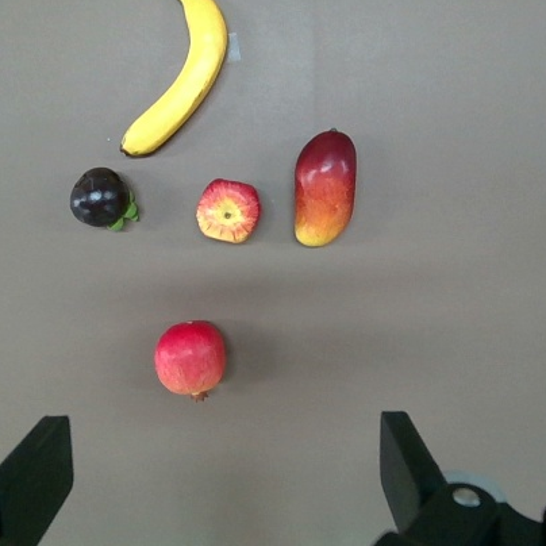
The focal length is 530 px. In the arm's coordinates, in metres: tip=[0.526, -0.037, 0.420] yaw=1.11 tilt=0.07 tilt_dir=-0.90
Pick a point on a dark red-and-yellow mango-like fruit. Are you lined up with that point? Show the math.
Dark red-and-yellow mango-like fruit: pixel (326, 173)
Spot straight below the gripper: (264, 226)
Offset right in the picture ≈ 0.064 m
Offset up in the picture ≈ 0.061 m
Picture right, in the arm's axes = (cos(yaw), sin(yaw)) = (cos(1.11), sin(1.11)) = (0.445, 0.896)
Picture up, in the arm's axes = (-sin(yaw), cos(yaw)) = (-0.896, 0.445)
Move = offset right * picture right + offset up * picture up = 0.064 * (0.445, 0.896) + 0.061 * (-0.896, 0.445) = (-0.026, 0.084) m
New position = tip + move = (0.526, -0.037) + (-0.026, 0.084) = (0.500, 0.047) m
Length of the move = sqrt((-0.026)^2 + 0.084^2) = 0.088 m
Lined up (within 0.02 m)? 0.088 >= 0.02, so no
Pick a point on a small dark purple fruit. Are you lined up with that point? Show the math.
Small dark purple fruit: pixel (103, 200)
Spot straight below the gripper: (264, 226)
Offset right in the picture ≈ -0.162 m
Offset up in the picture ≈ 0.037 m
Picture right, in the arm's axes = (cos(yaw), sin(yaw)) = (cos(1.11), sin(1.11)) = (0.445, 0.896)
Picture up, in the arm's axes = (-sin(yaw), cos(yaw)) = (-0.896, 0.445)
Move = offset right * picture right + offset up * picture up = -0.162 * (0.445, 0.896) + 0.037 * (-0.896, 0.445) = (-0.105, -0.129) m
New position = tip + move = (0.526, -0.037) + (-0.105, -0.129) = (0.421, -0.166) m
Length of the move = sqrt((-0.105)^2 + (-0.129)^2) = 0.166 m
Lined up (within 0.02 m)? 0.166 >= 0.02, so no
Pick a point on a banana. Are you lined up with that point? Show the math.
Banana: pixel (187, 92)
Spot straight below the gripper: (264, 226)
Offset right in the picture ≈ -0.076 m
Offset up in the picture ≈ 0.143 m
Picture right, in the arm's axes = (cos(yaw), sin(yaw)) = (cos(1.11), sin(1.11)) = (0.445, 0.896)
Picture up, in the arm's axes = (-sin(yaw), cos(yaw)) = (-0.896, 0.445)
Move = offset right * picture right + offset up * picture up = -0.076 * (0.445, 0.896) + 0.143 * (-0.896, 0.445) = (-0.162, -0.004) m
New position = tip + move = (0.526, -0.037) + (-0.162, -0.004) = (0.364, -0.041) m
Length of the move = sqrt((-0.162)^2 + (-0.004)^2) = 0.162 m
Lined up (within 0.02 m)? 0.162 >= 0.02, so no
